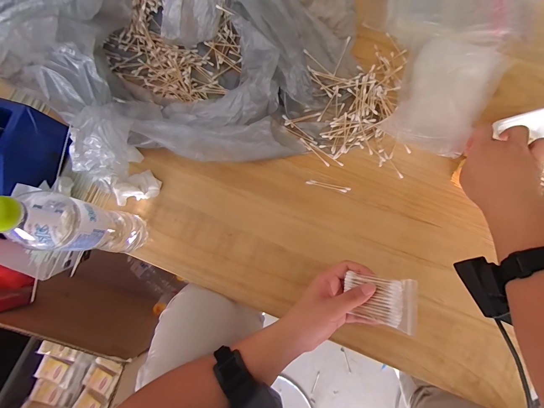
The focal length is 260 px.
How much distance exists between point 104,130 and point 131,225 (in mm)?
144

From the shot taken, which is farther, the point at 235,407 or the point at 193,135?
the point at 193,135

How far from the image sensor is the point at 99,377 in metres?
0.576

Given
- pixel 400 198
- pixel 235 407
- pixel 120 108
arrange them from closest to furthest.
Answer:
pixel 235 407 → pixel 120 108 → pixel 400 198

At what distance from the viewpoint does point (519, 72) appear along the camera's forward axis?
0.474 meters

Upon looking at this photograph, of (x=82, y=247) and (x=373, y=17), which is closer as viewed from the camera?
(x=82, y=247)

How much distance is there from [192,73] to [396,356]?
604mm

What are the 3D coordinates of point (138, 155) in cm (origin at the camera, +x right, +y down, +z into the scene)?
(-23.8, -8.7, 46.1)

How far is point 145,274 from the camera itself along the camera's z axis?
0.895m

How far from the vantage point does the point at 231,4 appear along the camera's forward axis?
1.439ft

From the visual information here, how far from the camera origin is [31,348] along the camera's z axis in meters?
0.530

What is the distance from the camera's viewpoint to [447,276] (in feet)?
1.348

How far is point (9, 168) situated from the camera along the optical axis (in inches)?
16.05

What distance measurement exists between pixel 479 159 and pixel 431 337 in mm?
284

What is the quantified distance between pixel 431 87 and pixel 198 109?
1.193ft

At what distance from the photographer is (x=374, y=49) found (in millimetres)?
495

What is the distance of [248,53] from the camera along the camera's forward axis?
394 mm

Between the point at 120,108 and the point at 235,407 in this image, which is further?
the point at 120,108

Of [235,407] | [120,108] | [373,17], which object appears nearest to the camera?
[235,407]

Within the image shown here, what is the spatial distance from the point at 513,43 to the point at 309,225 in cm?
50.6

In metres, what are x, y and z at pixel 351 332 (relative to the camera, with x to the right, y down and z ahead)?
(0.128, 0.206, 0.414)

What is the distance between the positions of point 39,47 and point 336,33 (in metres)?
0.491

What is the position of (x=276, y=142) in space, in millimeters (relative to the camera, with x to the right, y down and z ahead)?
(8, -105, 443)
